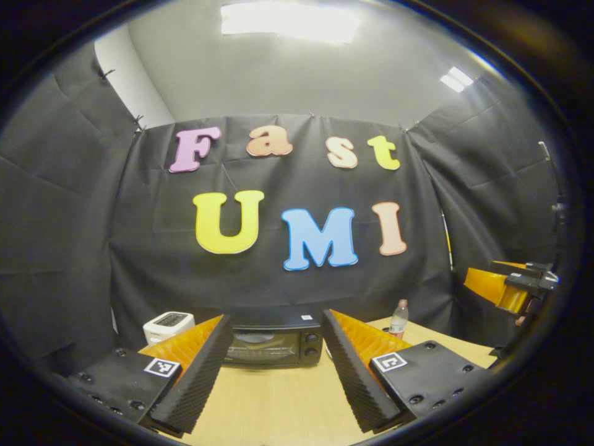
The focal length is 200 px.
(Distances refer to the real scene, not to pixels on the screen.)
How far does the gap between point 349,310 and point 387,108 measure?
2.751 metres

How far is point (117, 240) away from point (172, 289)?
446 millimetres

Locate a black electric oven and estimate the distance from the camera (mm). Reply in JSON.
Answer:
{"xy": [273, 344], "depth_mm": 485}

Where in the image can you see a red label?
(397, 334)

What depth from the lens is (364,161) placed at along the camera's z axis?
3.605 ft

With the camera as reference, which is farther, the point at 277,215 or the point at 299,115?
the point at 299,115

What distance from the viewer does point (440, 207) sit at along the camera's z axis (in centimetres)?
104.3

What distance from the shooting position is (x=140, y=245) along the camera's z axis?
764mm

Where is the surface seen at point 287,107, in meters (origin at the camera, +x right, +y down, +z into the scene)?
(-0.070, -1.746, 2.230)

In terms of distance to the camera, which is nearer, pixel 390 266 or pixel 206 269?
pixel 206 269

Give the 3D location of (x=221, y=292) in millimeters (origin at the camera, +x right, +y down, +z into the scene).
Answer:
(-335, 362, 803)

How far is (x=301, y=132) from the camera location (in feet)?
3.558

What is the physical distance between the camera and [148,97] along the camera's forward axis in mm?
1410

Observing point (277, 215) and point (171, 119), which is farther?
point (171, 119)

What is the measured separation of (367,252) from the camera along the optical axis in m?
0.952

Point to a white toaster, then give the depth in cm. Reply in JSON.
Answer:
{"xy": [168, 324], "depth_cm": 49.1}

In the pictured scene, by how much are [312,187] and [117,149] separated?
121.2 centimetres

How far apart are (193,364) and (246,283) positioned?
0.820 meters

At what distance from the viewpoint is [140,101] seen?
1.275 m

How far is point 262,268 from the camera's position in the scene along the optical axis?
0.859 metres

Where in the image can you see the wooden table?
(276, 409)
